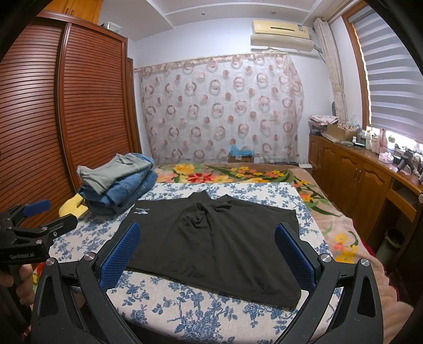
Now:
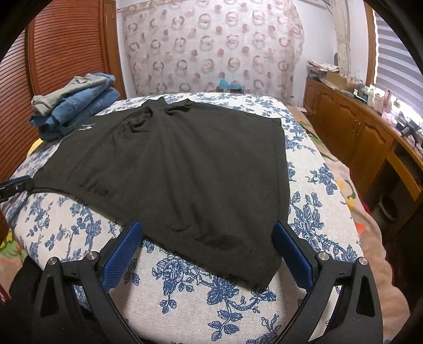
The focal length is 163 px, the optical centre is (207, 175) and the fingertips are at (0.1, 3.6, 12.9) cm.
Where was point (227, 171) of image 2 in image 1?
[269, 257]
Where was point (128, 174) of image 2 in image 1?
[212, 263]
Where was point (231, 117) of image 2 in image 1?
[263, 214]
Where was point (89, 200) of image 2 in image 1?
[185, 280]
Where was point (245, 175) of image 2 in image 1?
[278, 257]
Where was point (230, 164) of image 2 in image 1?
[270, 252]
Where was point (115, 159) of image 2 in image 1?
[196, 251]
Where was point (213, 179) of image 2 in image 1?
[263, 262]
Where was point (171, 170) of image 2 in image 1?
[239, 259]
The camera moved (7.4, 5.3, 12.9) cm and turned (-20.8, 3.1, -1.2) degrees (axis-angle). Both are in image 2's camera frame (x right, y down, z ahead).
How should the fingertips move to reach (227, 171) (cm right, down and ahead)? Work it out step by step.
Match in image 1: (269, 257)
Lens distortion: too large to triangulate
Depth ≈ 15.9 cm
Right of the camera = (x − centre x) × depth ÷ focal length = (227 − 207) × 15.9 ÷ 163 = 2.0 cm
Down from the camera = (y − centre y) × depth ÷ focal length = (171 − 175) × 15.9 ÷ 163 = -0.4 cm
From the fingertips = (right, down, depth) − fingertips = (2.0, -0.4, 15.9) − (0.1, 3.6, 12.9) = (1.9, -4.0, 3.0) cm
Between the fingers? no
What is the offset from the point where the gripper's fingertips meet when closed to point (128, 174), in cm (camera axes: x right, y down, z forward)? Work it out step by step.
Match in image 1: (212, 263)
Lens distortion: too large to triangulate
Depth ≈ 15.6 cm
Right of the camera ≈ -8.2 cm
Down from the camera ≈ -0.1 cm
From the fingertips = (right, down, depth) − fingertips = (-8.2, -0.1, 15.6) − (0.1, 3.6, 12.9) = (-8.3, -3.7, 2.7) cm
Between the fingers? no
